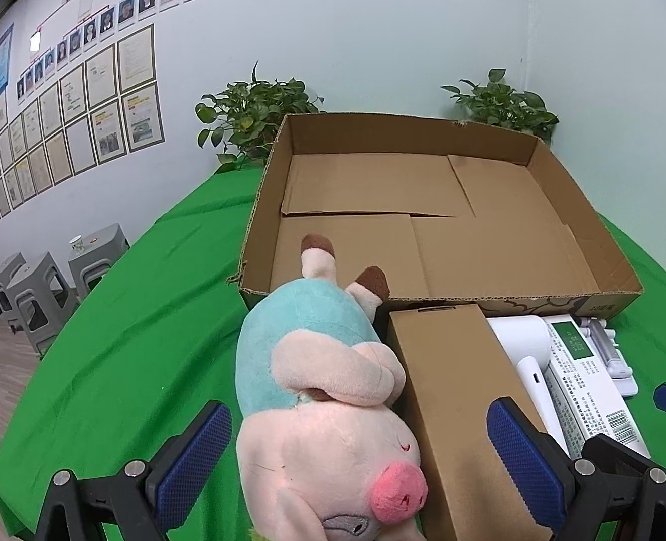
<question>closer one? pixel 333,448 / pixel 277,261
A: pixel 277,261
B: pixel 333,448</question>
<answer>B: pixel 333,448</answer>
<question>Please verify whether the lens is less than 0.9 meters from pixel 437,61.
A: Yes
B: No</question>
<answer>B: No</answer>
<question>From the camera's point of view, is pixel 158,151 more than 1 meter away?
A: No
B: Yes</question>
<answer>B: Yes</answer>
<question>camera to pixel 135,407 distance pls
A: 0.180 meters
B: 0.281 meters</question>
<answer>B: 0.281 meters</answer>
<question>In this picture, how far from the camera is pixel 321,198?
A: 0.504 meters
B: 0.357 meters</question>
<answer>A: 0.504 meters</answer>
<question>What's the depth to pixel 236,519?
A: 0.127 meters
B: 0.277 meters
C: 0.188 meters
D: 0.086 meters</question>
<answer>C: 0.188 meters</answer>
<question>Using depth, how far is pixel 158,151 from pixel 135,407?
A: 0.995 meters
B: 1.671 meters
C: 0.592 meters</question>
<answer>B: 1.671 meters</answer>
